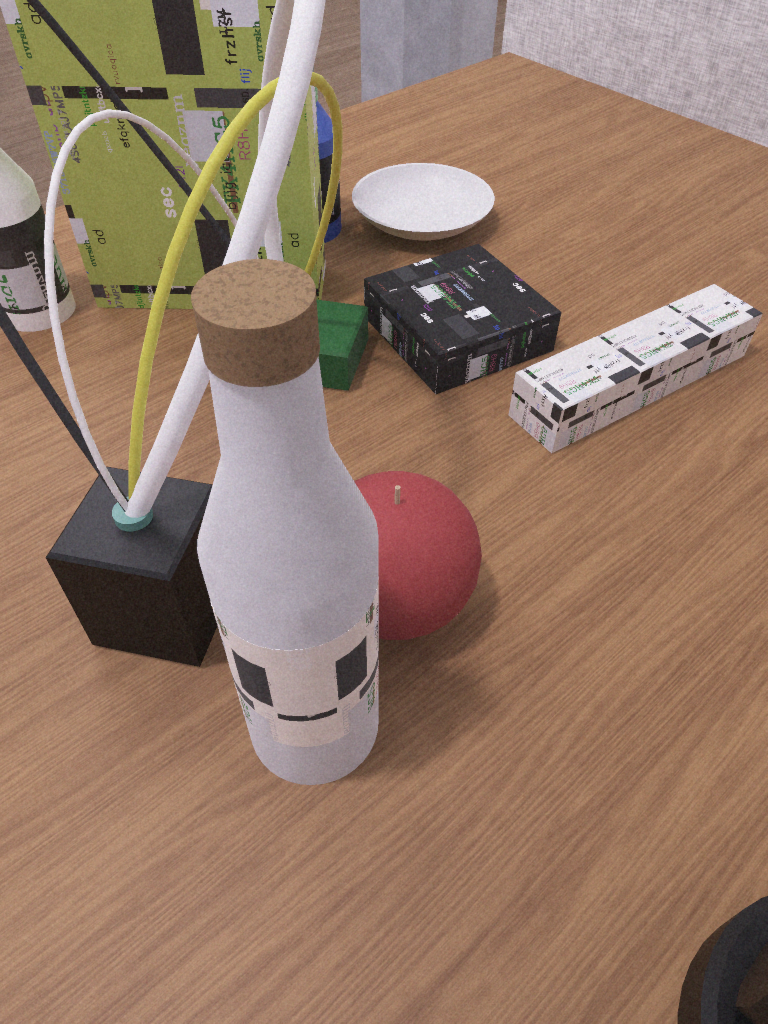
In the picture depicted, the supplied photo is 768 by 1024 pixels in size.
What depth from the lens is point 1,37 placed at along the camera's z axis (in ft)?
9.379

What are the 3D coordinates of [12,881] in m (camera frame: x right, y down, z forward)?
(-0.152, 0.151, 0.313)

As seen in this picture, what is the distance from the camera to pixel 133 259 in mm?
546

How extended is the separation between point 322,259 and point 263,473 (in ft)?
1.382

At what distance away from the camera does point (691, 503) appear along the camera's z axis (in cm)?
45.1

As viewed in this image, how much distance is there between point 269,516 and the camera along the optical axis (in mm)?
219

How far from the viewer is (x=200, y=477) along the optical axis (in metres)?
0.463

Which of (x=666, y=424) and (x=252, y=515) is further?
(x=666, y=424)

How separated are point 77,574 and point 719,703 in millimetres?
303

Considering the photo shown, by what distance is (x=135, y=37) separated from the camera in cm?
43.9

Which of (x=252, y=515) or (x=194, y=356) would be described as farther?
(x=194, y=356)

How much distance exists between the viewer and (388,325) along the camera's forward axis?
53.8cm

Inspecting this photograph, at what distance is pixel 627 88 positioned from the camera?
0.845 meters

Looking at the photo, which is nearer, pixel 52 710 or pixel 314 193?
pixel 52 710

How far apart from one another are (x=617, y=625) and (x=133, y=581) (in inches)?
9.42

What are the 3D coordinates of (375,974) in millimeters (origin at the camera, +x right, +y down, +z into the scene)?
(-3, 176, 292)

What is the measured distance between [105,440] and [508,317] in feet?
0.903
